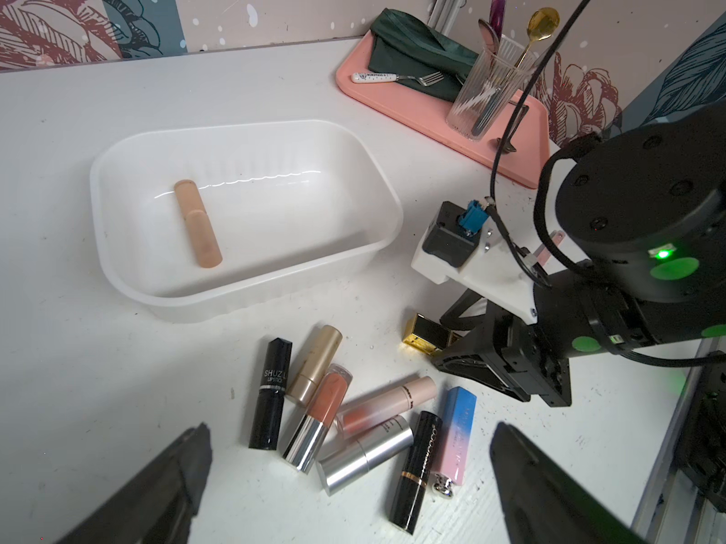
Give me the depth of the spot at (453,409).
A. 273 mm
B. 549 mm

A.

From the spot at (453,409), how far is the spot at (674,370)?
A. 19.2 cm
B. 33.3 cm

B.

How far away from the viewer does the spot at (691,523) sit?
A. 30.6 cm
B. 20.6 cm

A.

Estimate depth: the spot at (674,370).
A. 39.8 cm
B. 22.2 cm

A.

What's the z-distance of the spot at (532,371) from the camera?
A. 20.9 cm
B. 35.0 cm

A.

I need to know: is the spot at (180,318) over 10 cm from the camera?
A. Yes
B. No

A.

